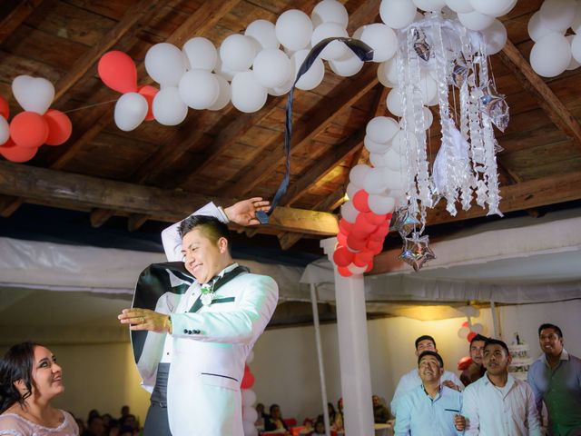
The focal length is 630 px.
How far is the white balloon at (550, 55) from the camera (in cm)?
263.7
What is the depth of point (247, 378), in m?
4.434
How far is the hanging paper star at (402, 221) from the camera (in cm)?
328.1
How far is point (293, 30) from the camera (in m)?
2.625
